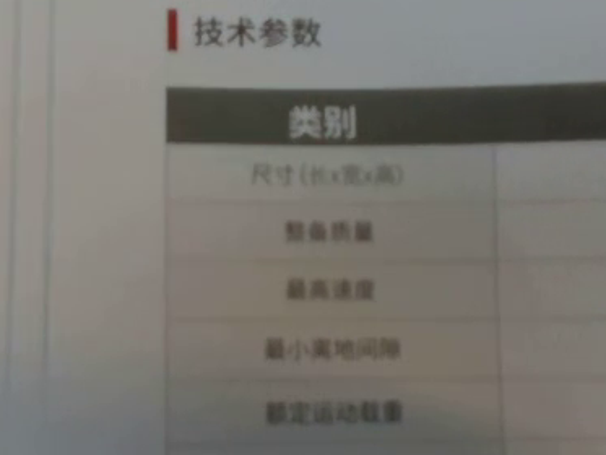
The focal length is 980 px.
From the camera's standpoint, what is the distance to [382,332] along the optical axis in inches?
5.18

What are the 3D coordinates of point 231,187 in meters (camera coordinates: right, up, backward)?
(-0.010, 0.006, -0.137)

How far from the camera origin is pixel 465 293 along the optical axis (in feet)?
0.43

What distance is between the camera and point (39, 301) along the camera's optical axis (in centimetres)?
13.1

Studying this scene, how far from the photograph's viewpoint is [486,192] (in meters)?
0.14

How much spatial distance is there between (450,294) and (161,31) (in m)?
0.06

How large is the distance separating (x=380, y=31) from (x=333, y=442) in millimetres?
58

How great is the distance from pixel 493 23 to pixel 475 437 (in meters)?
0.06

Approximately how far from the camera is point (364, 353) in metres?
0.13

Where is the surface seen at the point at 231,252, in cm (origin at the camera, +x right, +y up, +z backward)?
(-1.0, -0.3, -13.5)

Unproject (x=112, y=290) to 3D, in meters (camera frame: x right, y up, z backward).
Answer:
(-0.026, -0.009, -0.133)

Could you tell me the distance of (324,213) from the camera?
136 millimetres

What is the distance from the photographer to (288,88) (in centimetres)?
14.0

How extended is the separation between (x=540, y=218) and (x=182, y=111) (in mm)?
51

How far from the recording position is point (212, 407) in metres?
0.13

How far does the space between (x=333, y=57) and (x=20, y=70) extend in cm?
4.4

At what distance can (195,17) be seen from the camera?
0.470 feet
